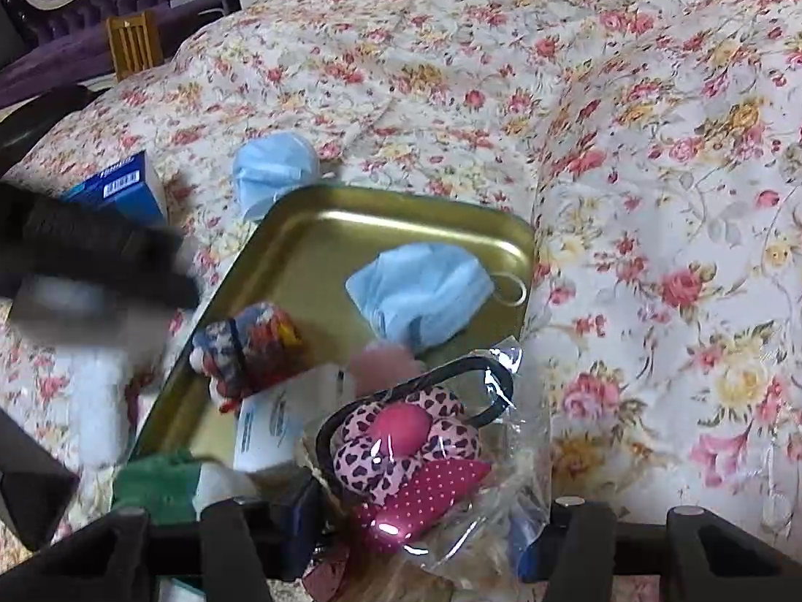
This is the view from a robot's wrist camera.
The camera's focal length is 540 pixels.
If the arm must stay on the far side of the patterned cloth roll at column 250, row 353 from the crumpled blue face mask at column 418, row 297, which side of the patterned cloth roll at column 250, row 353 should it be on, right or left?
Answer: left
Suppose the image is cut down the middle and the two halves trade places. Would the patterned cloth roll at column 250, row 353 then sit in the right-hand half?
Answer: yes
